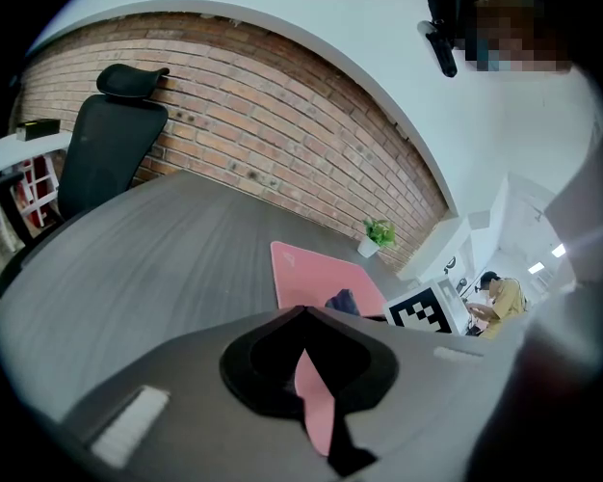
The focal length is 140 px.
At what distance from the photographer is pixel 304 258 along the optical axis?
1.379ft

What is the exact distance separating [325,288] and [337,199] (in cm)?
53.1

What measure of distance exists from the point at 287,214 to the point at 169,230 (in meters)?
0.48

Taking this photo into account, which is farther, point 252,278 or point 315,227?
point 315,227

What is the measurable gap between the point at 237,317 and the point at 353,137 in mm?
789

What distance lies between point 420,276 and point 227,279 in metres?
1.53

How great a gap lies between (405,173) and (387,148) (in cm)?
21.3

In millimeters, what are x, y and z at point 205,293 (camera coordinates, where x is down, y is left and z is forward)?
(81, 147, 194)

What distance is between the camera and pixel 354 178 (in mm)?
694

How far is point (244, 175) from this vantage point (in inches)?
22.90

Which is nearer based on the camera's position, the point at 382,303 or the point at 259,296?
the point at 259,296

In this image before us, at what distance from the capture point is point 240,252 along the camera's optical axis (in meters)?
0.31

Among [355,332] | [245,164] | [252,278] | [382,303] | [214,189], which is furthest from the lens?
[245,164]

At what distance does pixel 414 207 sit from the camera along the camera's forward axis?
89.1cm

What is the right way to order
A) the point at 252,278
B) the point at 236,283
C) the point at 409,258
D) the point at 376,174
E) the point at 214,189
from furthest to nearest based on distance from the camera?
1. the point at 409,258
2. the point at 376,174
3. the point at 214,189
4. the point at 252,278
5. the point at 236,283

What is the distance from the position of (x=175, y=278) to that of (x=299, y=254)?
0.30 metres

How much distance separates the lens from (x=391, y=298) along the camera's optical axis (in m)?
0.49

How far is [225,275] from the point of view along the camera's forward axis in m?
0.24

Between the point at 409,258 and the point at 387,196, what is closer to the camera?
the point at 387,196

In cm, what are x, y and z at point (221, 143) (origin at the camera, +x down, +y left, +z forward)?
(-40.0, 33.2, 48.5)

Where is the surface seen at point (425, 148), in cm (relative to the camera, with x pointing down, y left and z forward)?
(-48.8, -65.6, 54.4)

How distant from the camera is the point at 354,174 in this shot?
0.68 metres

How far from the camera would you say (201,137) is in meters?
0.45
